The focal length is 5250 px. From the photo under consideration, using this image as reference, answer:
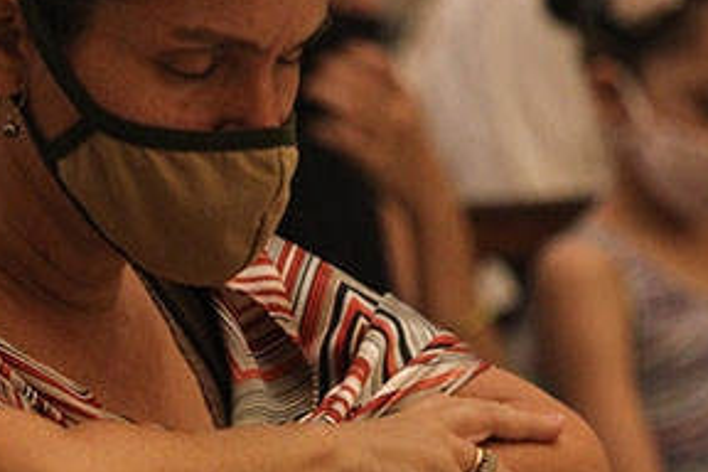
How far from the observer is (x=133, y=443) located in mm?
3461

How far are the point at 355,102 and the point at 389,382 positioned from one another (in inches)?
148

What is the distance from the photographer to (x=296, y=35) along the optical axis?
149 inches

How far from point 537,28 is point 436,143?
383 mm

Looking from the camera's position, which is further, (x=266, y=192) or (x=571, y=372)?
(x=571, y=372)

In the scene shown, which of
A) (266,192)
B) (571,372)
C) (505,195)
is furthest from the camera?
(505,195)

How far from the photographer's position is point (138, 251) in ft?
12.6

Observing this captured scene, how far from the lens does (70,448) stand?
3.39 metres

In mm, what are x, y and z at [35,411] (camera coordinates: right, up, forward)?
(-229, -126, 3768)

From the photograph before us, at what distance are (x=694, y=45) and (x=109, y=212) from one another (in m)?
3.91

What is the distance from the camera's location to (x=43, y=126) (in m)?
3.85

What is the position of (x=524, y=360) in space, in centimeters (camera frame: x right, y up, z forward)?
(26, -19, 796)

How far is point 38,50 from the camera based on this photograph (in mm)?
3807

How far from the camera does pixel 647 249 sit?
7.37 metres

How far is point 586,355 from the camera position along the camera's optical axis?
22.8 ft

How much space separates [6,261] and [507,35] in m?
7.78

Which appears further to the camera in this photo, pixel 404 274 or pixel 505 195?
pixel 505 195

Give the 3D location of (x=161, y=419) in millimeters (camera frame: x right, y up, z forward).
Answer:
(-149, -142, 4063)

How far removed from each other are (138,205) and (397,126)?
408cm

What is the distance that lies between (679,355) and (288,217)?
1575 mm

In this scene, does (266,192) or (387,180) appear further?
(387,180)

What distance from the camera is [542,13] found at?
1173cm

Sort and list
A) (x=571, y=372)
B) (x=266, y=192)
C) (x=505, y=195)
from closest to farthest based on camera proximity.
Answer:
(x=266, y=192) < (x=571, y=372) < (x=505, y=195)
